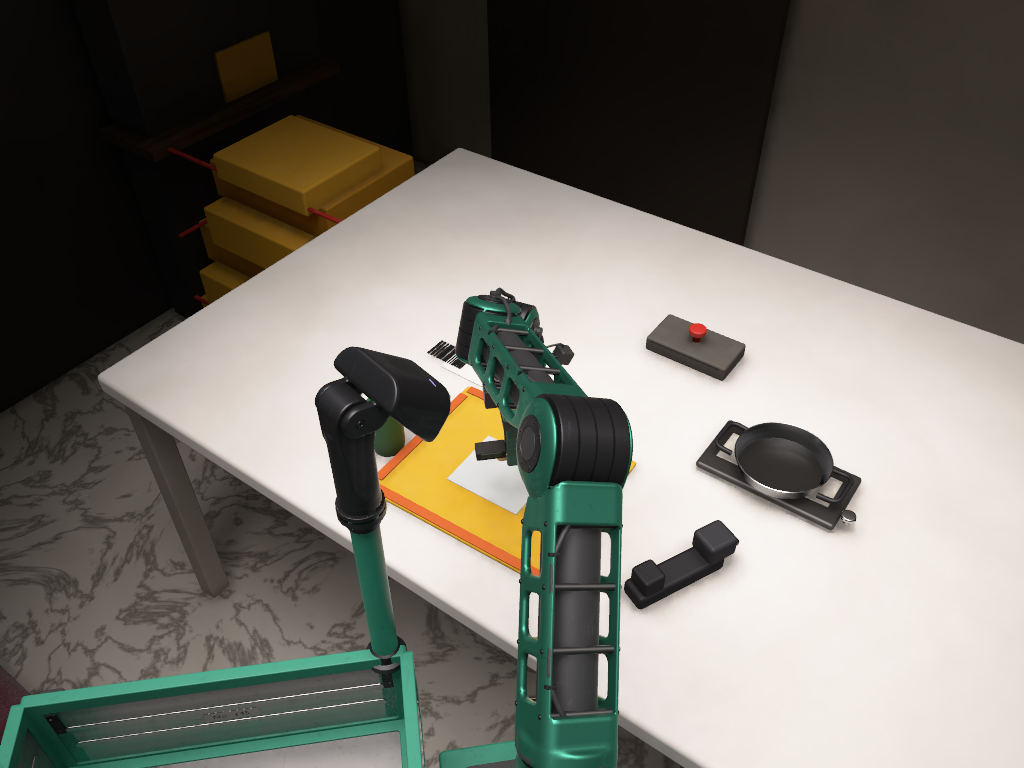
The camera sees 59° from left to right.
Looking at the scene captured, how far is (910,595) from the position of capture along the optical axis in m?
1.423

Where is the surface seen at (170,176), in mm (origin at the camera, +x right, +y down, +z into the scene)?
(-1058, -643, 2779)

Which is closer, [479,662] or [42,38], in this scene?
[479,662]

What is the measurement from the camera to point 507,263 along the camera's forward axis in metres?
2.115

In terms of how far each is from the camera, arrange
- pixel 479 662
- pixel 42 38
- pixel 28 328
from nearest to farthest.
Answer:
pixel 479 662, pixel 42 38, pixel 28 328

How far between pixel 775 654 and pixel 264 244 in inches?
70.86

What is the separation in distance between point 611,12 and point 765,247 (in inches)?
38.06

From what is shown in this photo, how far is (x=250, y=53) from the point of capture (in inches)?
111.42

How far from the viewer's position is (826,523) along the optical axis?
1.511m

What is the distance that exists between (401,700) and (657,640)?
0.422 m

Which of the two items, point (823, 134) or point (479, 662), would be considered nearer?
point (479, 662)

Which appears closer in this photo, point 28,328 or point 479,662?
point 479,662

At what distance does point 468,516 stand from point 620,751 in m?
0.830

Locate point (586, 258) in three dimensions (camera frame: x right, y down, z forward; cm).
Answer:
(17.7, -29.8, 212.6)

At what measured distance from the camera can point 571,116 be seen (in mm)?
3300

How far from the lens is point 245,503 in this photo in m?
2.569

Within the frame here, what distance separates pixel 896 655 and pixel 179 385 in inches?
54.82

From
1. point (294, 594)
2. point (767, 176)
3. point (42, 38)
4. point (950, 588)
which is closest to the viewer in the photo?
point (950, 588)

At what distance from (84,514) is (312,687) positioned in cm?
173.1

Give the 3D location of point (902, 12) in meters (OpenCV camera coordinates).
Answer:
(1.090, -1.037, 2.503)

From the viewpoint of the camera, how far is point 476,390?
5.816 ft

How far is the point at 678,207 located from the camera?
3.241 m

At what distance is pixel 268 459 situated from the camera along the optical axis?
1658 millimetres
